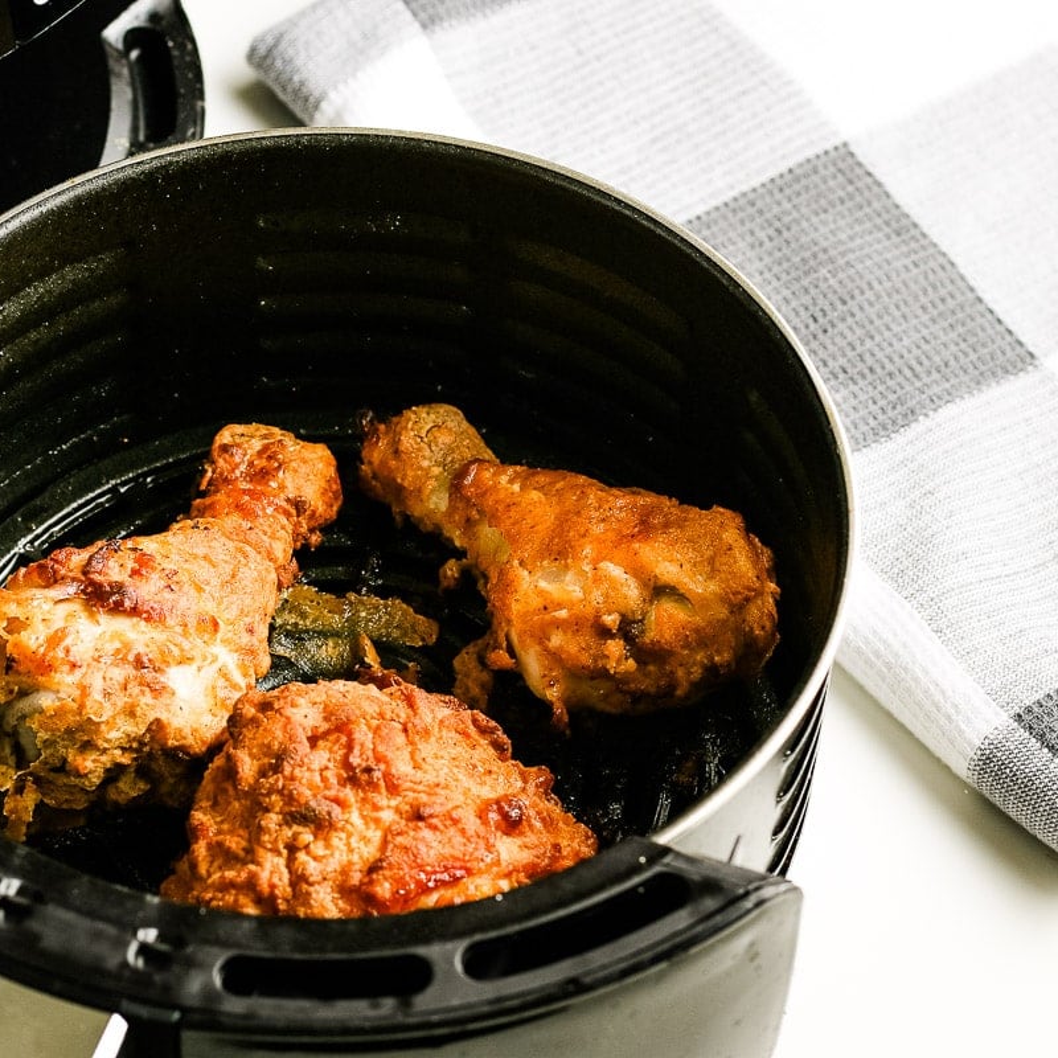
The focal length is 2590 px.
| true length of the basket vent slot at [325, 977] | 35mm. |
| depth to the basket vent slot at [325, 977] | 426mm. |
